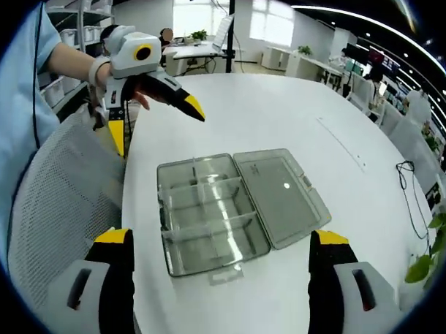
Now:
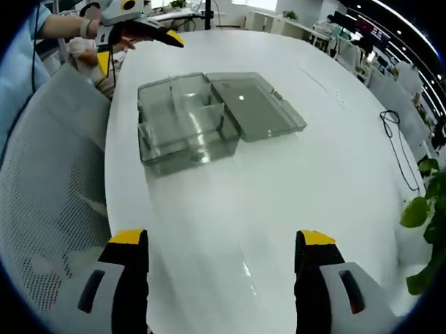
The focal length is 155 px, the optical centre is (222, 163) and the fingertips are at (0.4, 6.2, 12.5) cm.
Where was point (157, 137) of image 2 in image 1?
[182, 237]
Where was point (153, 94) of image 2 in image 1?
[174, 175]
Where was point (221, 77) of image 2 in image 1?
[248, 158]
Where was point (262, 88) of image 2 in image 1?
[290, 169]
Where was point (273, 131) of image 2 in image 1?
[301, 235]
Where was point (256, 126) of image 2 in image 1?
[286, 224]
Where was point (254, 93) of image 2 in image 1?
[282, 176]
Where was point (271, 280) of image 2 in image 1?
out of view
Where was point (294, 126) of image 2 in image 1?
[320, 218]
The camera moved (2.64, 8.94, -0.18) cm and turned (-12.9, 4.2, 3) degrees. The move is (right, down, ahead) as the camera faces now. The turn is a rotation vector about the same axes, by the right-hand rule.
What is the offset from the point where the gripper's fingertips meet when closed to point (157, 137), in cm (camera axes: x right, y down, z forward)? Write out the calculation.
Same point in image 1: (182, 237)
Lens distortion: too large to triangulate
Estimated depth ≈ 19.3 cm
Right of the camera ≈ -8.7 cm
Down from the camera ≈ -3.5 cm
Offset = (right, down, depth) - fingertips = (-8.7, -3.5, 19.3) - (0.4, 6.2, 12.5) = (-9.1, -9.7, 6.8) cm
Would the fingertips close on that exact spot? no
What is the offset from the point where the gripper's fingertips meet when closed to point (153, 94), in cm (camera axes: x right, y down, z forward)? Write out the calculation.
Same point in image 1: (174, 175)
Lens distortion: too large to triangulate
Estimated depth ≈ 23.2 cm
Right of the camera ≈ -12.0 cm
Down from the camera ≈ -12.0 cm
Offset = (right, down, depth) - fingertips = (-12.0, -12.0, 23.2) - (0.4, 6.2, 12.5) = (-12.4, -18.2, 10.7) cm
Would the fingertips close on that exact spot? no
